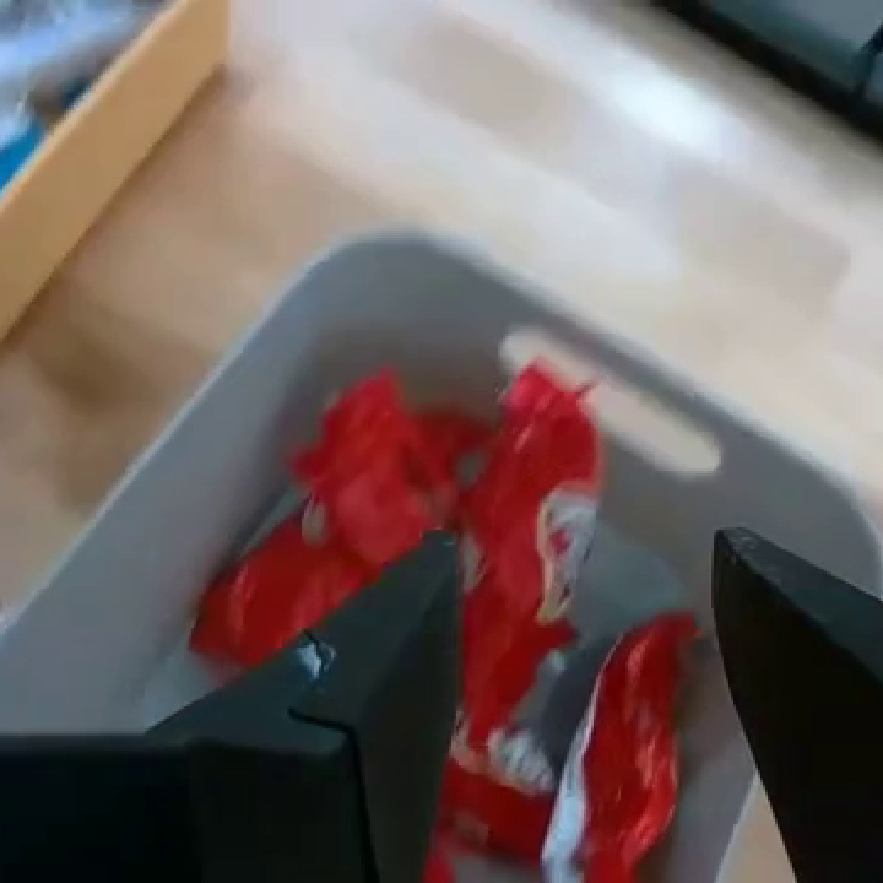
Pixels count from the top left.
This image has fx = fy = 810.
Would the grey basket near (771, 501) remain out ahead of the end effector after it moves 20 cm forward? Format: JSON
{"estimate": false}

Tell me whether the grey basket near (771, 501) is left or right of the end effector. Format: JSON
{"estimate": "right"}

